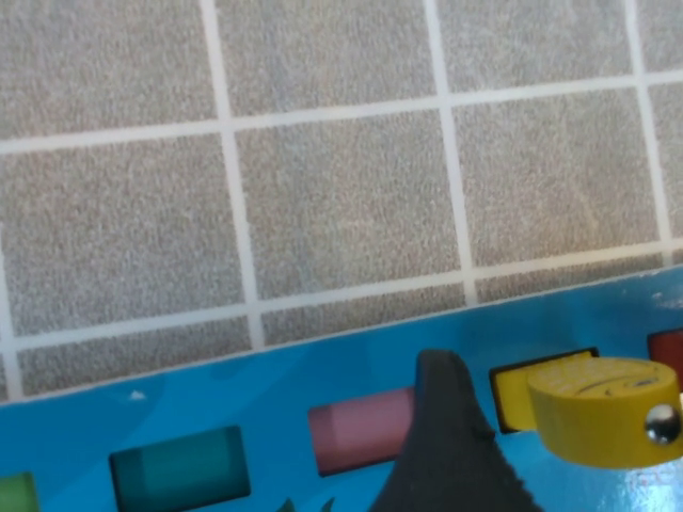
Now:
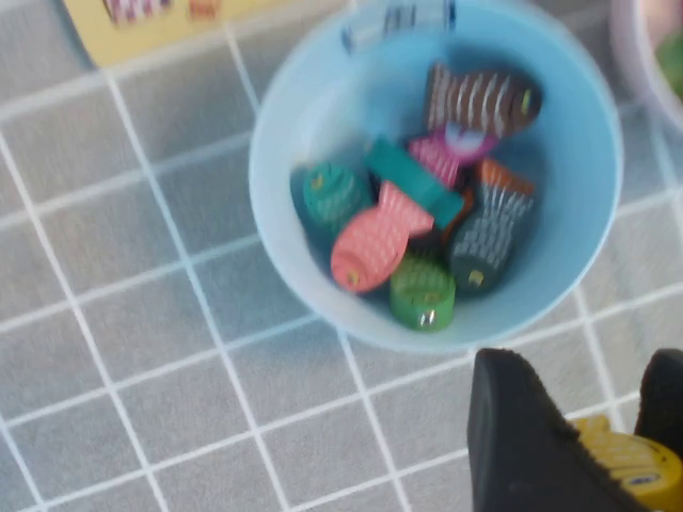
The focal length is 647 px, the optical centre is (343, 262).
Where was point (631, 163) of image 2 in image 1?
out of view
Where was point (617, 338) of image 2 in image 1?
out of view
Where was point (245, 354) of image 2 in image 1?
out of view
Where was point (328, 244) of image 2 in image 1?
out of view
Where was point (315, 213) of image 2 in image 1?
out of view
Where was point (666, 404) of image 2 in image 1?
on the gripper
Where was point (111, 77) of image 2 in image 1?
out of view
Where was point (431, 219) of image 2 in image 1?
out of view
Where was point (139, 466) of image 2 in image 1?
out of view
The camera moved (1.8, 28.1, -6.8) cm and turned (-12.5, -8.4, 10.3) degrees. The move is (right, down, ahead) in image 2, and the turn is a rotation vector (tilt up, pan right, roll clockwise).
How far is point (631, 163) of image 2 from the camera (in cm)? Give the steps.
Match in image 1: out of view, so can't triangulate
Depth by eye: about 25.3 cm
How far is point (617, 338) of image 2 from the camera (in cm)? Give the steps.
Match in image 1: out of view, so can't triangulate
Depth by eye: about 26.4 cm
